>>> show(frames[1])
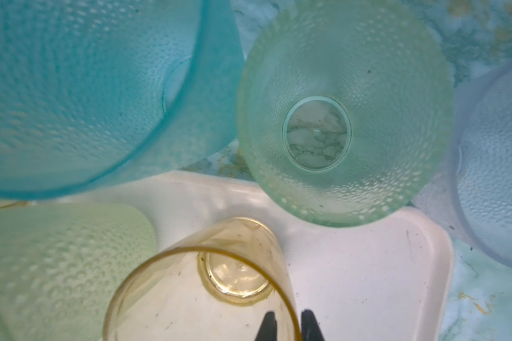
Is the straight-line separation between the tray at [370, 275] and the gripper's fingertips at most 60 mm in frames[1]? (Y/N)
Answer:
N
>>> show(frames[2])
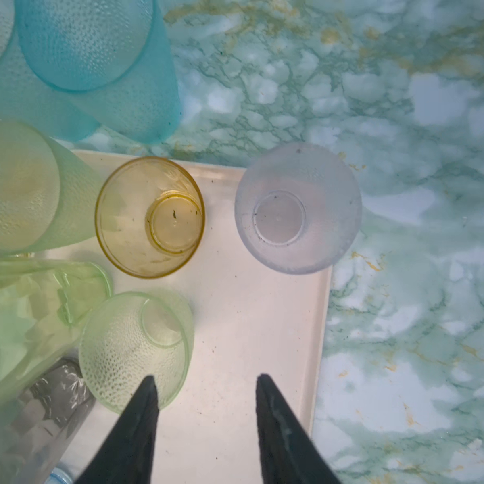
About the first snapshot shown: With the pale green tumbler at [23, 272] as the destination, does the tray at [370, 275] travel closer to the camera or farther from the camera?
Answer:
closer
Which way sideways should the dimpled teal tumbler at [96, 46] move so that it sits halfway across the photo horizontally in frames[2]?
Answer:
right
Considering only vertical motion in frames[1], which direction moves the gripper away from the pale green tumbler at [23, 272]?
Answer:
down
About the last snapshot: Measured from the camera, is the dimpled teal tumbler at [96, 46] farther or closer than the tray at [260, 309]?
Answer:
closer
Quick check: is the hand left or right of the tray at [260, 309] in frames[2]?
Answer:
left
